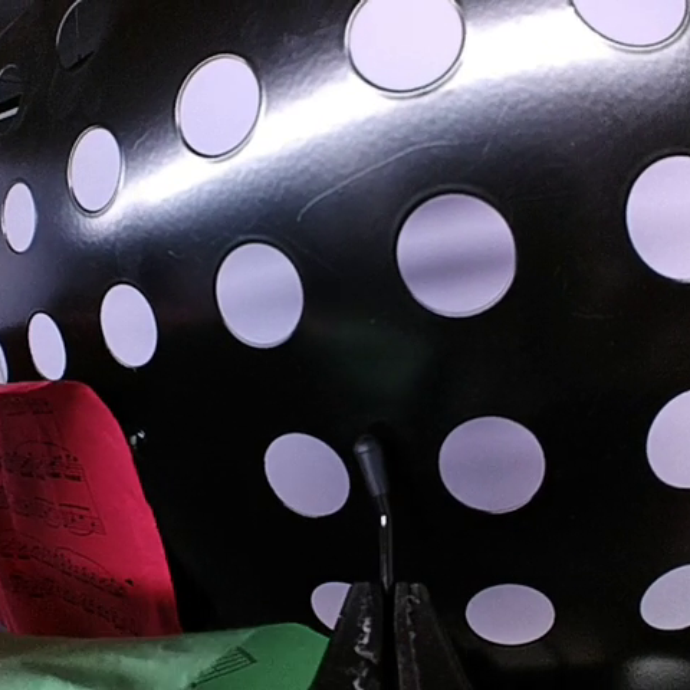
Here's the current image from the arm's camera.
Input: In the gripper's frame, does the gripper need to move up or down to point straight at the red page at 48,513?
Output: The gripper should go down.
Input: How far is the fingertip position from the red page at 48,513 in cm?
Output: Something like 13.4 centimeters.
